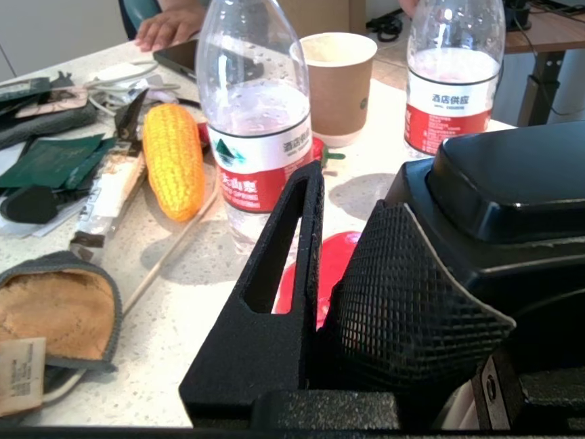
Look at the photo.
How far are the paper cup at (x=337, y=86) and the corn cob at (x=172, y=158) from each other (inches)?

6.1 inches.

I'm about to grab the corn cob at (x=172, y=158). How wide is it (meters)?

0.047 meters.

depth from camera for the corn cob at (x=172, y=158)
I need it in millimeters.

361 millimeters.

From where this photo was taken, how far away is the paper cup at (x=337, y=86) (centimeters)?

39.7 centimeters.

